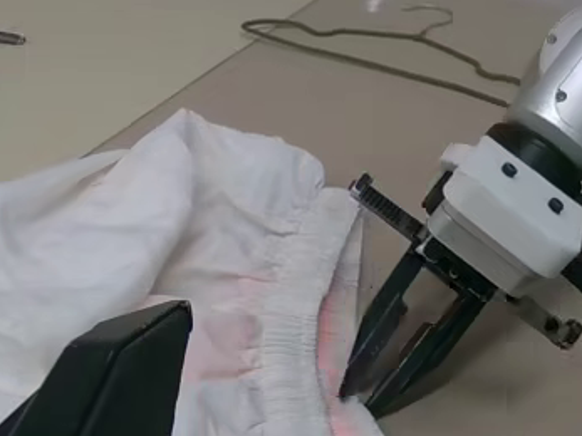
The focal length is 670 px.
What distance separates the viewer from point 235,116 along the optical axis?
0.510 m

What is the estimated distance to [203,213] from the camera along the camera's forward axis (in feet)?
1.218

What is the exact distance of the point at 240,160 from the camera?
15.94 inches

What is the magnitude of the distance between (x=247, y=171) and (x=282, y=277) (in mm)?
88

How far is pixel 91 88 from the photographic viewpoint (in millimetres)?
548

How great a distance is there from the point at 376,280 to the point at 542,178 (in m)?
0.117

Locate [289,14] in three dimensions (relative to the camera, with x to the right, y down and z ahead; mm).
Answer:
(-1, -203, 694)

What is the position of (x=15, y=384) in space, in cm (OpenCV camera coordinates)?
(-11.3, 6.9, 27.4)

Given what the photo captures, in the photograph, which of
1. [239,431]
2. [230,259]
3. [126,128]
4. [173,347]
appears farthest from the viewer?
[126,128]

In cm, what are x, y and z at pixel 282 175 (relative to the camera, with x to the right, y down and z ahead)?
(-0.5, -2.4, 39.7)

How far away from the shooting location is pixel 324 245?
13.84 inches

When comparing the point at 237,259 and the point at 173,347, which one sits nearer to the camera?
the point at 173,347

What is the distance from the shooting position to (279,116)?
1.676ft

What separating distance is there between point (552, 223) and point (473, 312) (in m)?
0.054

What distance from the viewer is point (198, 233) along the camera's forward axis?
14.18 inches

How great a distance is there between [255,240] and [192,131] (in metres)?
0.100

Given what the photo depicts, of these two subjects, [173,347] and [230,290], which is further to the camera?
[230,290]

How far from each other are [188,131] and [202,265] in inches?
4.38

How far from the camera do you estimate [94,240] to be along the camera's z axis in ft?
1.152

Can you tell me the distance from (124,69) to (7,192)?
0.230 meters

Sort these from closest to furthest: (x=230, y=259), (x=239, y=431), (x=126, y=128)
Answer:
1. (x=239, y=431)
2. (x=230, y=259)
3. (x=126, y=128)

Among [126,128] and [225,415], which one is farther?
[126,128]

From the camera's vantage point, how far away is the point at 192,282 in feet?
1.093
